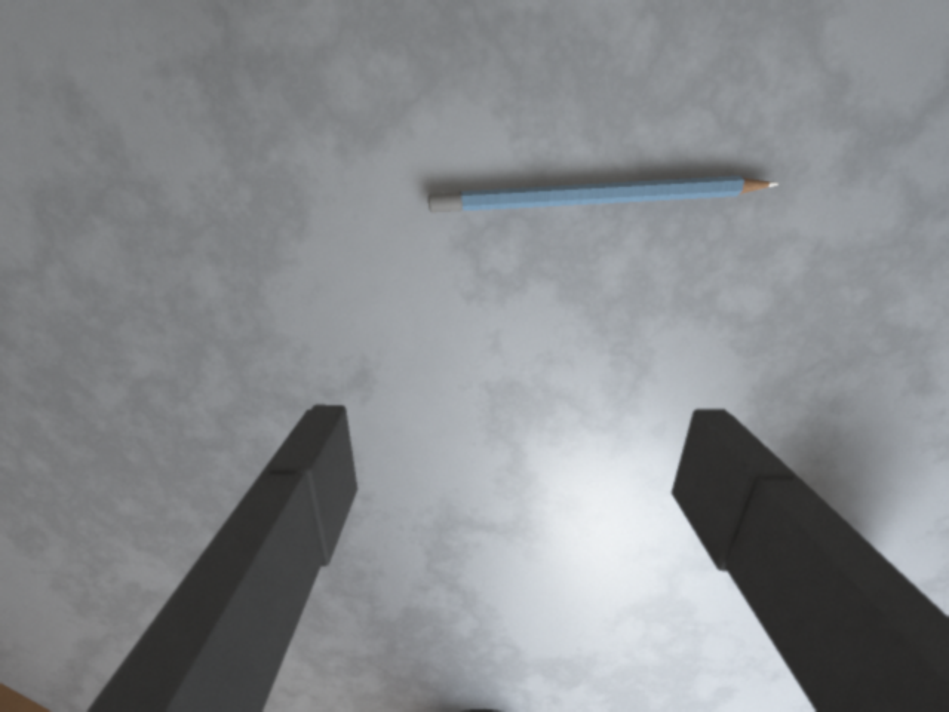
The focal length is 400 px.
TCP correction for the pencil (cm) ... right by 4.0; up by 5.4
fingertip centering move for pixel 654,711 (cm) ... right by 12.2; down by 29.9
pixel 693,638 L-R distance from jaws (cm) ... right by 13.6
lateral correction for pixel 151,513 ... left
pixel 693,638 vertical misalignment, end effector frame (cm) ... down by 22.2
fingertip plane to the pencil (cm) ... 10.5
